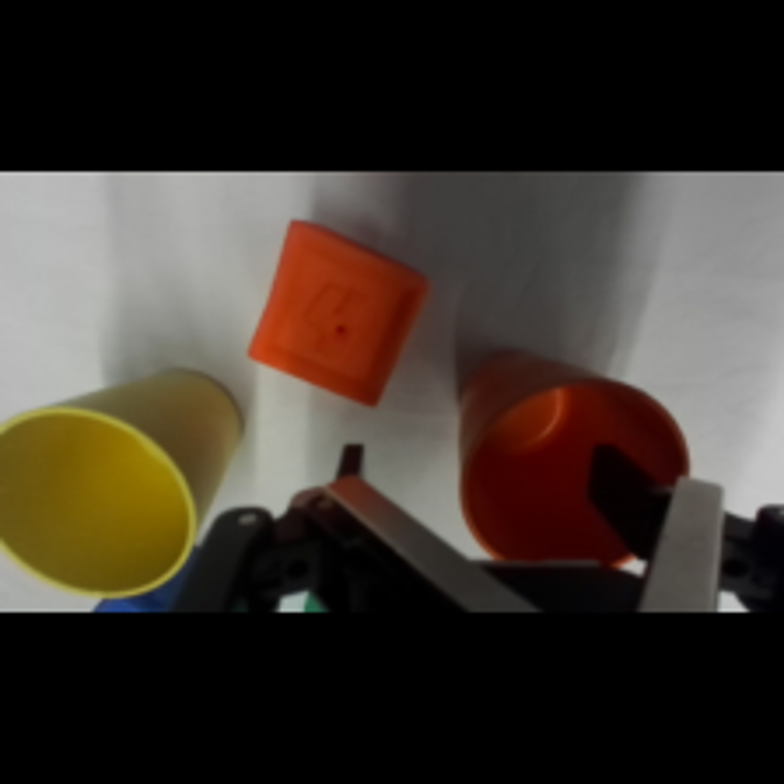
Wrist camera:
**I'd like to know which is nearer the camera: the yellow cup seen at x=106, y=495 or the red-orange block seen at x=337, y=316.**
The red-orange block

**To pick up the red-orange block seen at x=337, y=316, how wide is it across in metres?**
0.052 meters

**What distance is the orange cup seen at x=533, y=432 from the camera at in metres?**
0.225 meters

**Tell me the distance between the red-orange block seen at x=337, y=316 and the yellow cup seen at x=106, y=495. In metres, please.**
0.144 meters

